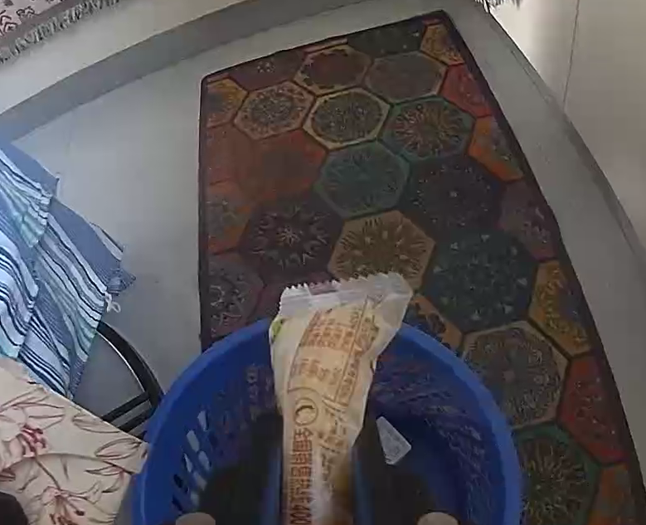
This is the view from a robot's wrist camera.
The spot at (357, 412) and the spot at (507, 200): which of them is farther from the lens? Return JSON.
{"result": "spot at (507, 200)"}
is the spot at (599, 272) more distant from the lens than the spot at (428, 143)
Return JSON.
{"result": false}
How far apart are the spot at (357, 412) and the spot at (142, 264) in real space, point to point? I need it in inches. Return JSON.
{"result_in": 25.0}
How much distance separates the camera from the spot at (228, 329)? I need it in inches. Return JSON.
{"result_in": 23.9}
